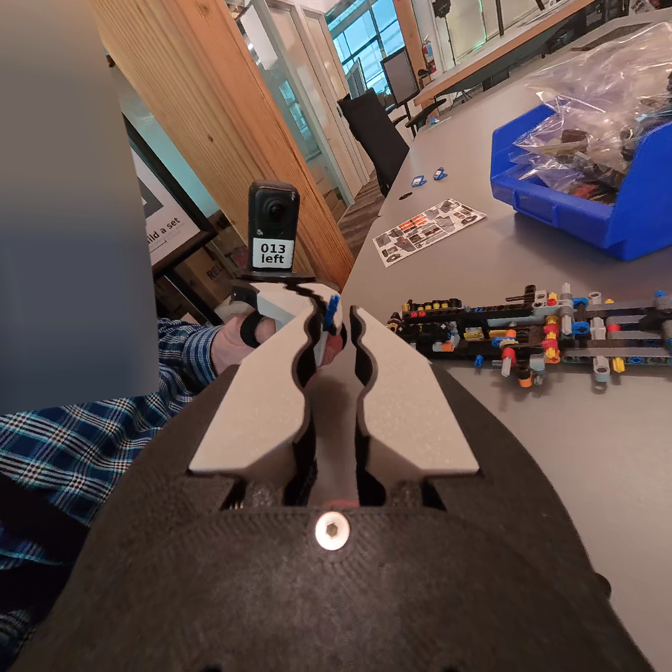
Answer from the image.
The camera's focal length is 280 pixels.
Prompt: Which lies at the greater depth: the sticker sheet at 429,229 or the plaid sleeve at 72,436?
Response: the sticker sheet

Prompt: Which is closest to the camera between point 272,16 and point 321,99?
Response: point 272,16

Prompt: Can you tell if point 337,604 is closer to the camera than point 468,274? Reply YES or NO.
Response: YES

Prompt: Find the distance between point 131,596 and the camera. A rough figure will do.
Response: 4 cm

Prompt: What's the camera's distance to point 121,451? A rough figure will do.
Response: 21 cm

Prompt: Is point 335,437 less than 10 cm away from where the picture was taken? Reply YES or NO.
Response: NO

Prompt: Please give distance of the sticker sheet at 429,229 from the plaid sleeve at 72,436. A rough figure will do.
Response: 51 cm

